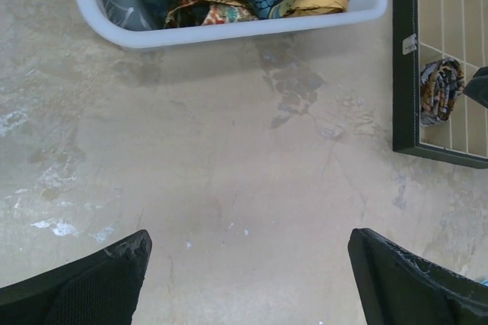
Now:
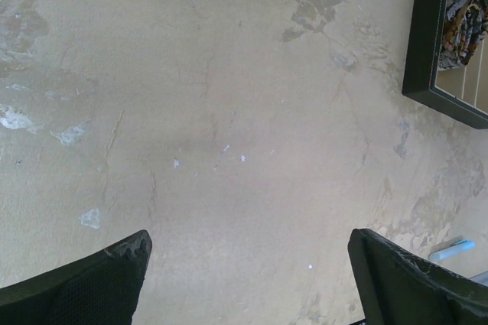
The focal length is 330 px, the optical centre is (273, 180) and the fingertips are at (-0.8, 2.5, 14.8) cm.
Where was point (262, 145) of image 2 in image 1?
[262, 219]
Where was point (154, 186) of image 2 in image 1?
[172, 267]
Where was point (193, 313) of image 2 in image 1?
out of view
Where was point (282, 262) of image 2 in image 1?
[292, 321]
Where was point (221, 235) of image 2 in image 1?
[233, 301]
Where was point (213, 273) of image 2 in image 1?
out of view
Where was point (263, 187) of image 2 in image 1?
[267, 255]
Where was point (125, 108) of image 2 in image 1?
[144, 206]
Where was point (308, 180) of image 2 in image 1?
[309, 243]
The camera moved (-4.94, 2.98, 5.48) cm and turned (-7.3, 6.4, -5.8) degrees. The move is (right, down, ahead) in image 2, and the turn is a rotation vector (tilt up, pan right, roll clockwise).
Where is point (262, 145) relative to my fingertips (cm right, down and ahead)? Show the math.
Same point in image 1: (262, 219)
Lens distortion: small
Without the rotation = (262, 219) rotated by (7.3, -6.4, 5.8) degrees = (223, 174)
Shift in x = 223 - 262 = -39 px
Pixels from centre = 223 - 273 = -50 px
Depth = (focal length × move right - pixels from centre × move ahead) / shift = (330 × (-4.94) - (-50) × 5.48) / (-39) = (-1630.2 - (-274)) / (-39) = -1356.2 / (-39) = 34.8 cm
Right of the camera = (x - centre x) × depth / focal length = (262 - 273) × 34.8 / 330 = -1.2 cm
Down from the camera = (y - centre y) × depth / focal length = (145 - 180) × 34.8 / 330 = -3.7 cm
Offset = (right, down, depth) - fingertips = (-1.2, -3.7, 34.8) - (-0.8, 2.5, 14.8) = (-0.4, -6.2, 20.0) cm
Between the fingers? no
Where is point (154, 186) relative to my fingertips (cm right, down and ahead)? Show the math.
Same point in image 1: (172, 267)
Lens distortion: small
Without the rotation = (172, 267) rotated by (7.3, -6.4, 5.8) degrees = (127, 213)
Shift in x = 127 - 154 = -27 px
Pixels from centre = 127 - 273 = -146 px
Depth = (focal length × move right - pixels from centre × move ahead) / shift = (330 × (-4.94) - (-146) × 5.48) / (-27) = (-1630.2 - (-800.08)) / (-27) = -830.12 / (-27) = 30.7 cm
Right of the camera = (x - centre x) × depth / focal length = (154 - 273) × 30.7 / 330 = -11.1 cm
Down from the camera = (y - centre y) × depth / focal length = (186 - 180) × 30.7 / 330 = 0.6 cm
Offset = (right, down, depth) - fingertips = (-11.1, 0.6, 30.7) - (-0.8, 2.5, 14.8) = (-10.3, -1.9, 15.9) cm
Between the fingers? no
